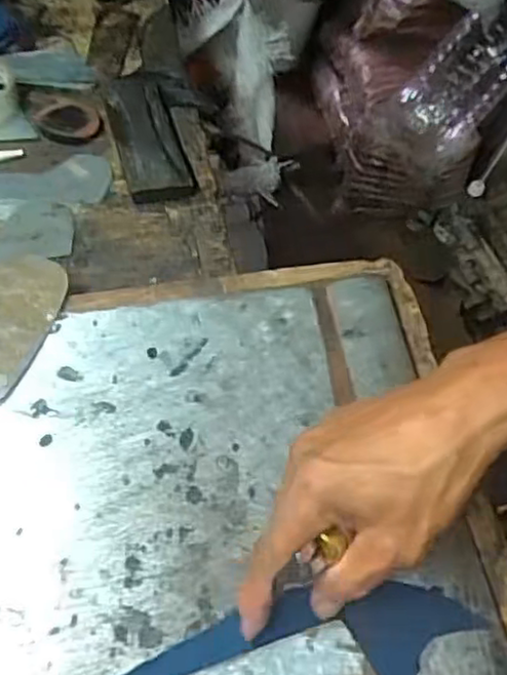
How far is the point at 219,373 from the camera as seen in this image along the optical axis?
1.437 ft

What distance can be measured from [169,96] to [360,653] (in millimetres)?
496

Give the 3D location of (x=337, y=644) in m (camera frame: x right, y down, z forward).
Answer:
(0.041, 0.151, 0.358)

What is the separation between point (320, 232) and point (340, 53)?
0.555 metres

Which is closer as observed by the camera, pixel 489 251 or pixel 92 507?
pixel 92 507

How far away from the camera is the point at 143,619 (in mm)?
365

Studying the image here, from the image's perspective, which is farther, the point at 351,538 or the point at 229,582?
the point at 229,582

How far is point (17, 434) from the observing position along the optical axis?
412 millimetres

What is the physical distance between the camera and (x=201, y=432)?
419 mm

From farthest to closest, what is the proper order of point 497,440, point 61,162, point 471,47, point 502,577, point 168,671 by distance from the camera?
point 471,47
point 61,162
point 502,577
point 168,671
point 497,440

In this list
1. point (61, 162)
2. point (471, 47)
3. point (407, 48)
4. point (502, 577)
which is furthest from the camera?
point (407, 48)

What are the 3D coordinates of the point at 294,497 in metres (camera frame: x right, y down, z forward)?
(0.018, 0.071, 0.320)

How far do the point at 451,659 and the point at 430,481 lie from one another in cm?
11.3

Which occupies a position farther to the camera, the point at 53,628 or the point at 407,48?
the point at 407,48

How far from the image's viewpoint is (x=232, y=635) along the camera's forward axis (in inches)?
14.18

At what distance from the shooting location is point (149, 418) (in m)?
0.422

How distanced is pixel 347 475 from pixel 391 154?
1.453 m

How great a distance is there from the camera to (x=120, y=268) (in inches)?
20.26

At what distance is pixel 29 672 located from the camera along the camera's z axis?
0.349 metres

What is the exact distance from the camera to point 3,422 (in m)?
0.415

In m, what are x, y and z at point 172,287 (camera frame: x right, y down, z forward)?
(-0.056, -0.035, 0.477)

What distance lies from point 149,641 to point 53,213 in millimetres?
327

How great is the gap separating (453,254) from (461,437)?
1445mm
